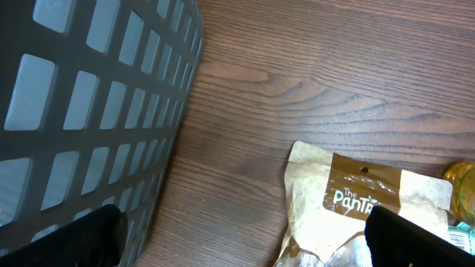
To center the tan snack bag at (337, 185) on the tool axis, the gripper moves 4 inches to the right and 3 inches down.
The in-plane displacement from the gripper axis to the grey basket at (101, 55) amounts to 3 inches to the left and 2 inches up.
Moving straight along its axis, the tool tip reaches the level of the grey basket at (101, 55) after 2 inches.
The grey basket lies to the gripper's left.
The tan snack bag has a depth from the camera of 9 inches.
